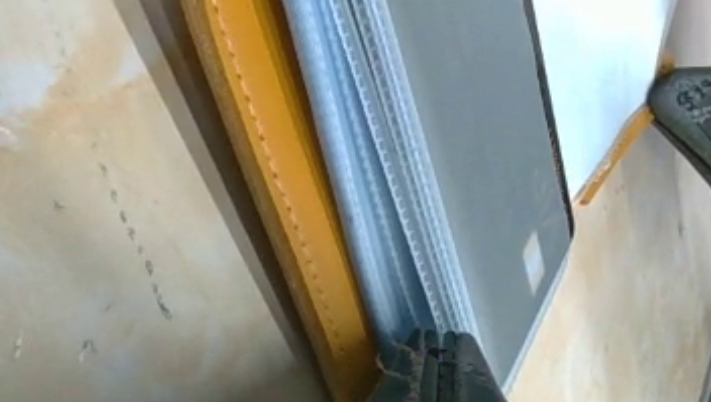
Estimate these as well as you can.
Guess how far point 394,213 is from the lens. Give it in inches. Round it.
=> It's about 5 in away.
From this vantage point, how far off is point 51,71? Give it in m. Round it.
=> Maybe 0.10 m.
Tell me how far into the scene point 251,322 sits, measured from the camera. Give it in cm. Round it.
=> 13 cm.
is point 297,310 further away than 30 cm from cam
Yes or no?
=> no
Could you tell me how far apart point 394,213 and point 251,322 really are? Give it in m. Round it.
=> That's roughly 0.03 m.
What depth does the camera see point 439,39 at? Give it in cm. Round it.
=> About 14 cm from the camera.
